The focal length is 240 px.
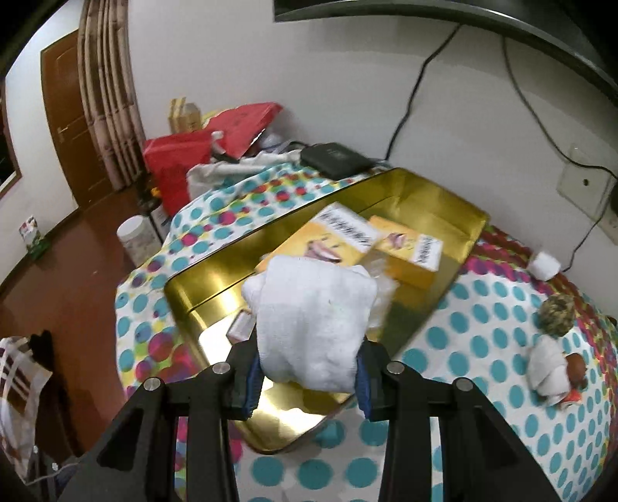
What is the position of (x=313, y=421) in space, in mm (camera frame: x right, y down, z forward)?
(4, 117, 147)

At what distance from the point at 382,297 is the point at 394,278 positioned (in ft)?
0.190

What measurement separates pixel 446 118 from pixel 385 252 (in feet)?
0.898

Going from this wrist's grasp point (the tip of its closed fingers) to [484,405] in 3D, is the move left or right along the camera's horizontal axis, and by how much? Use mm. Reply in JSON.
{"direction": "right", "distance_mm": 56}

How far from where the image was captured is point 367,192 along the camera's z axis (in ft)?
0.965

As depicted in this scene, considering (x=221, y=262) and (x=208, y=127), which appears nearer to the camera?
(x=221, y=262)

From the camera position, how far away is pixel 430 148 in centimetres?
33.6

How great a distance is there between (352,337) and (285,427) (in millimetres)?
107

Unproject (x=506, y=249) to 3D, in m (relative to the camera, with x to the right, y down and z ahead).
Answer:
(0.305, -0.020, 0.271)

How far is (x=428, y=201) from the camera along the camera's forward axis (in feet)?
0.997

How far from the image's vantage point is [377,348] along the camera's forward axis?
95mm

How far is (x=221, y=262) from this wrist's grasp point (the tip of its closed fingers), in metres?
0.115

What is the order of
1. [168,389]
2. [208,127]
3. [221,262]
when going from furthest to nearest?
1. [208,127]
2. [221,262]
3. [168,389]

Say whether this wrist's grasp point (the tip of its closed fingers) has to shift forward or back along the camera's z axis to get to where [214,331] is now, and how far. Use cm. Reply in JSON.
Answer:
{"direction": "forward", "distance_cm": 6.8}

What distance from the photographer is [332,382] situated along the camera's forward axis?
0.097 m

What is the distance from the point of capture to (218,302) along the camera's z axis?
215mm

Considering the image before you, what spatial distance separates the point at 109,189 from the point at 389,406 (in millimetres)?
2792

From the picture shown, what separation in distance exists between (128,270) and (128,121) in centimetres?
169.2

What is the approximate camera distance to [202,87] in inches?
26.25

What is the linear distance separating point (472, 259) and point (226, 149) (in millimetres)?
513

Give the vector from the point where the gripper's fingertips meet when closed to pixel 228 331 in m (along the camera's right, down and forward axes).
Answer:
(-0.059, 0.014, 0.033)

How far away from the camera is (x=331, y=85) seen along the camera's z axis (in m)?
0.386

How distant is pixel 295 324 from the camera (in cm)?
9.7

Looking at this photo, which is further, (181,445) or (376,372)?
(181,445)

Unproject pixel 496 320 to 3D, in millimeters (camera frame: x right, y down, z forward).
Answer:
(207, 64, 195)

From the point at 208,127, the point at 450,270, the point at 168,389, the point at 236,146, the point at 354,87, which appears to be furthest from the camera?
the point at 208,127

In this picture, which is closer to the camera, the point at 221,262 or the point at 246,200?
the point at 221,262
